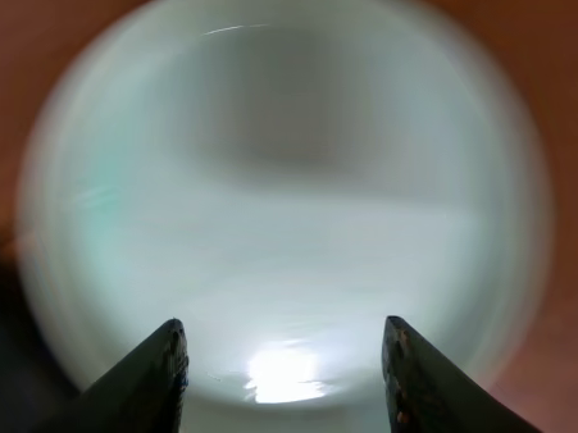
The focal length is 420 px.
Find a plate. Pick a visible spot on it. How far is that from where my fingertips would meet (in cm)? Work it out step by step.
Where the fingertips would meet: at (275, 353), depth: about 9.5 cm
Plate: at (281, 191), depth: about 17.4 cm
Ahead = object depth - fingertip depth = 17.4 - 9.5 = 7.9 cm
Right of the fingertips: about 0.2 cm
Down from the fingertips: about -3.9 cm
Distance = sqrt(ahead^2 + right^2 + down^2) = sqrt(7.9^2 + 0.2^2 + (-3.9)^2) = 8.8 cm
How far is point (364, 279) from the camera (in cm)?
17.3
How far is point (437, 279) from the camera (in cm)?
17.0
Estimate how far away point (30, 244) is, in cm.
19.4
